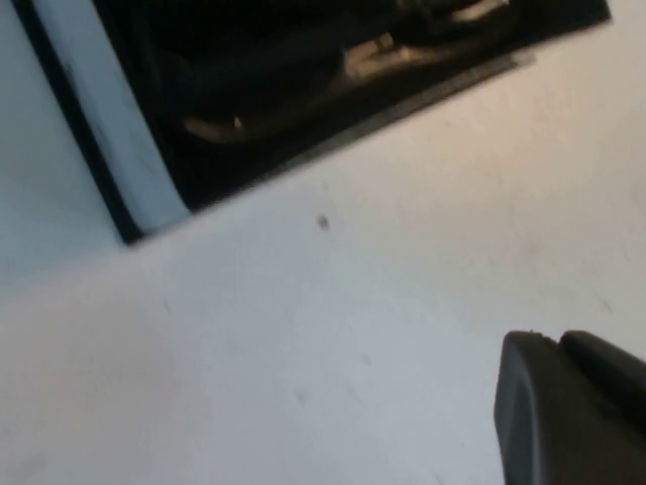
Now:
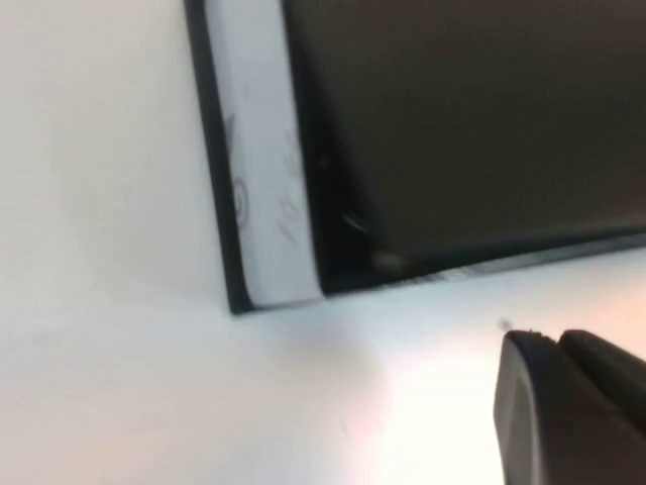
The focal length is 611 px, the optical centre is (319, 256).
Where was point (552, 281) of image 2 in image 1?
[363, 169]
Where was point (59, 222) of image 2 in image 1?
out of view
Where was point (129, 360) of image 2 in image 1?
out of view
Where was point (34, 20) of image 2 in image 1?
out of view
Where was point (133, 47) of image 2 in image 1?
out of view
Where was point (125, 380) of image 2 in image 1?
out of view
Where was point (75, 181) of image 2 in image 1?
out of view
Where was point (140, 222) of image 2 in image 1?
out of view
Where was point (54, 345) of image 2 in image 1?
out of view
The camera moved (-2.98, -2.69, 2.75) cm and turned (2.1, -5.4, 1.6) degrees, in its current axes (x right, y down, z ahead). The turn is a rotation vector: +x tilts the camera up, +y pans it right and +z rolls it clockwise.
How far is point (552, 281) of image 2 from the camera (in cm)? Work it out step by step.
Same point in image 1: (363, 169)
Lens distortion: small
With the camera's turn undone = (363, 169) rotated by (-2.1, 5.4, -1.6) degrees = (419, 189)
Shift in x = 419 - 552 = -133 px
Pixels from centre = 419 - 319 = 100 px
Depth = (focal length * move right - pixels from centre * move ahead) / shift = (611 * (-2.98) - 100 * 2.75) / (-133) = (-1820.78 - 275) / (-133) = -2095.78 / (-133) = 15.8 cm
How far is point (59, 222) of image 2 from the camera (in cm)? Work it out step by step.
Same point in image 1: out of view, so can't triangulate
Estimated depth: about 10.9 cm
